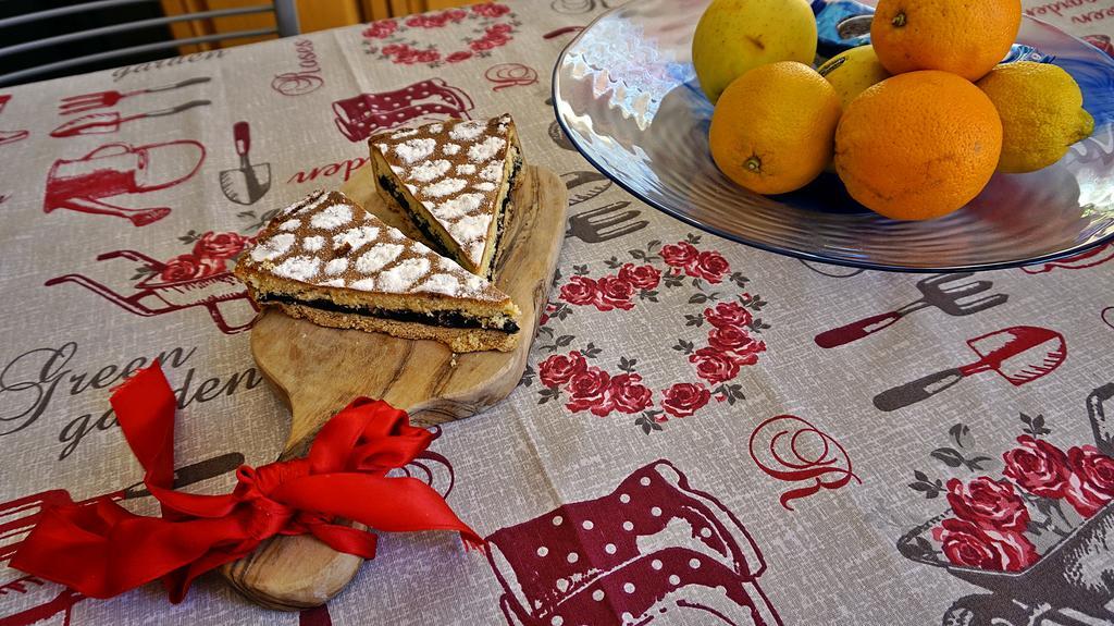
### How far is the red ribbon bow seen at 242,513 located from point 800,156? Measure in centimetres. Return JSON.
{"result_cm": 26.2}

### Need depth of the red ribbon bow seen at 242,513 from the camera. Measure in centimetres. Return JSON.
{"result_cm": 34.1}

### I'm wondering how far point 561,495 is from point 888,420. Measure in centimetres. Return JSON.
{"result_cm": 14.5}

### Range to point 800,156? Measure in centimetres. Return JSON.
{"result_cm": 37.1}

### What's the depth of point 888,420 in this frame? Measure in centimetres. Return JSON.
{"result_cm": 39.0}

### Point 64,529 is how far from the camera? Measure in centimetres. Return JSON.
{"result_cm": 34.2}

